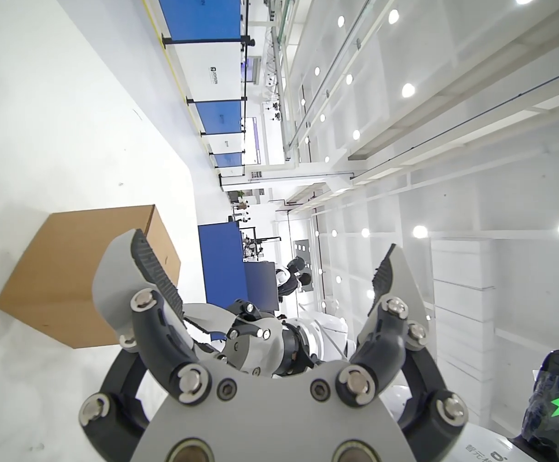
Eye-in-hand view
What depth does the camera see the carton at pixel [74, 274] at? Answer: 12.2 cm.
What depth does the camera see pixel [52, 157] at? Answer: 16.4 cm.
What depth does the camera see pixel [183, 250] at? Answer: 51.8 cm.
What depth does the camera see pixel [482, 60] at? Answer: 282.0 cm.
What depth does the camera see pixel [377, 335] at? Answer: 7.5 cm.
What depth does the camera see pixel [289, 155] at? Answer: 740.3 cm.
